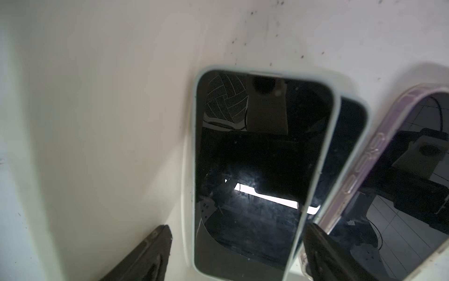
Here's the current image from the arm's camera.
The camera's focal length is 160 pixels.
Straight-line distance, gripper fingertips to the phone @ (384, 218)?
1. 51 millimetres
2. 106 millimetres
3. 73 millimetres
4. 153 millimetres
2.
